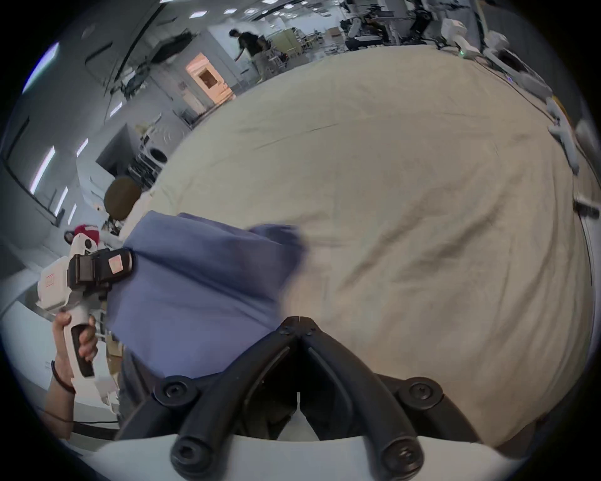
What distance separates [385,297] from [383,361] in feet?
0.145

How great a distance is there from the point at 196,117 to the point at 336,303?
7.933m

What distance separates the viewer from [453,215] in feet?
0.342

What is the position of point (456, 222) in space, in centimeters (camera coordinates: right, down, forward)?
(11.9, -1.4, 10.2)

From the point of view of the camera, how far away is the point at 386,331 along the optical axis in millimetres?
98

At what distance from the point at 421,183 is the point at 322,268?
0.372ft

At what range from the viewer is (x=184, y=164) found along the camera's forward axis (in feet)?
1.649

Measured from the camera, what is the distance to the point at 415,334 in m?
0.088

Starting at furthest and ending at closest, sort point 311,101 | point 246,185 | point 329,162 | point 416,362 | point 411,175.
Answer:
point 311,101
point 246,185
point 329,162
point 411,175
point 416,362

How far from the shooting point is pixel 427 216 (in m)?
0.115

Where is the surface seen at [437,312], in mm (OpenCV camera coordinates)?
(89, 46, 87)

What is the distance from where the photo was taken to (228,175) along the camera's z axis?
27.8cm

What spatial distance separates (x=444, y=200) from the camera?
11.2 centimetres

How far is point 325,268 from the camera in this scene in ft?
0.446

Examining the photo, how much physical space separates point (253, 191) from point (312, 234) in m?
0.115

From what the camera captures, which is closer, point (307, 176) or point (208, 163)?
point (307, 176)

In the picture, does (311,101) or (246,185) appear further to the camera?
(311,101)

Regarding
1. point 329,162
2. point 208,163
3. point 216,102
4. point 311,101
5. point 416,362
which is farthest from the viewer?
point 216,102

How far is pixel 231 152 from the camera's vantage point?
12.75 inches

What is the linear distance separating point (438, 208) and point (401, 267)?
0.060m

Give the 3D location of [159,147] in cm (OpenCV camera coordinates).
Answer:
(-191.2, -126.4, 169.0)

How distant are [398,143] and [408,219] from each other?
9.6 cm

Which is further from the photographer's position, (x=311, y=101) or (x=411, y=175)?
(x=311, y=101)
